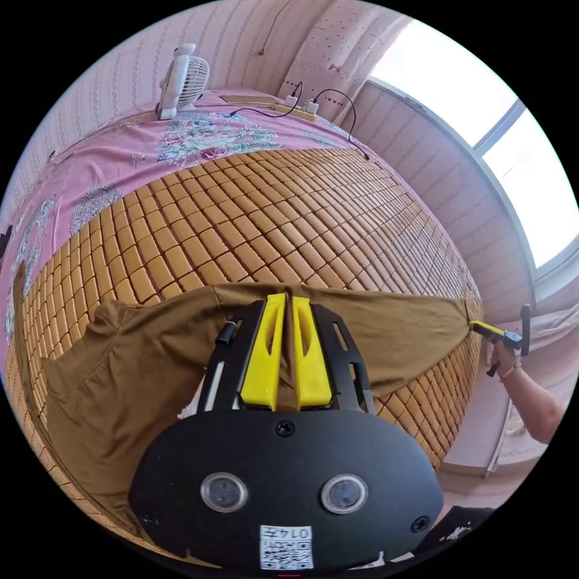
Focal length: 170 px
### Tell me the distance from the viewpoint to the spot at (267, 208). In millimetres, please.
228

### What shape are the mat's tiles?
Roughly rectangular

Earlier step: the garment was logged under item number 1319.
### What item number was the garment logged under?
The garment was logged under item number 1319.

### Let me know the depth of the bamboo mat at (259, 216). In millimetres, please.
219

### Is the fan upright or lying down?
The fan is standing upright.

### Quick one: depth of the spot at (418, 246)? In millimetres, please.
348

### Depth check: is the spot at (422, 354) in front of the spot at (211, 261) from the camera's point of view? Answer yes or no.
No

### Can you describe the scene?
A brown garment lies on a tiled mat over a pink floral sheet, with a black and yellow gripper in front of it. Another gripper held by a person's hand is at the right, near the garment's end. A small fan stands at the far side, and a bright window is at the upper right.

